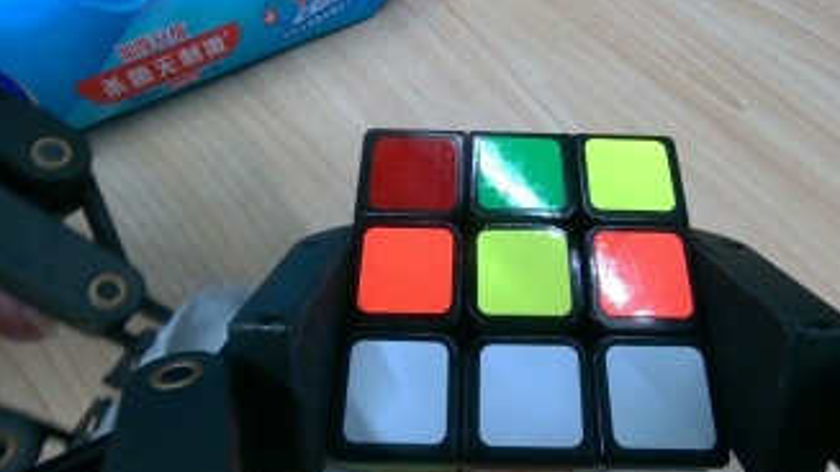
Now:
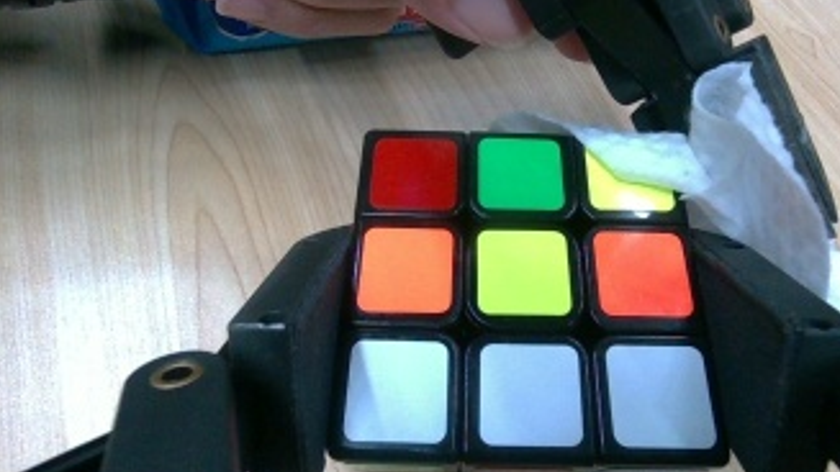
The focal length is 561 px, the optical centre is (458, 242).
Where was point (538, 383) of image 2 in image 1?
moved
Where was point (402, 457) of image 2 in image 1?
on the gripper
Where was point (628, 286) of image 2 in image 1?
moved
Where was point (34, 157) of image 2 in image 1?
out of view
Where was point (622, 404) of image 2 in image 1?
moved
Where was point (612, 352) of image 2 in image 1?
moved
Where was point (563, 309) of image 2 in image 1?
moved
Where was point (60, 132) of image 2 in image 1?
out of view
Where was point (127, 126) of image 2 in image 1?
out of view
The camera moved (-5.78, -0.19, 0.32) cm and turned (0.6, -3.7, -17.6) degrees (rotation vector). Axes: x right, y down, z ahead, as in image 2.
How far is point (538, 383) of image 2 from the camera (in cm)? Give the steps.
Same point in image 1: it moved, so can't triangulate
Depth ≈ 7.3 cm
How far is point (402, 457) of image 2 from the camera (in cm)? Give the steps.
Same point in image 1: it moves with the camera, so can't triangulate
Depth ≈ 7.0 cm
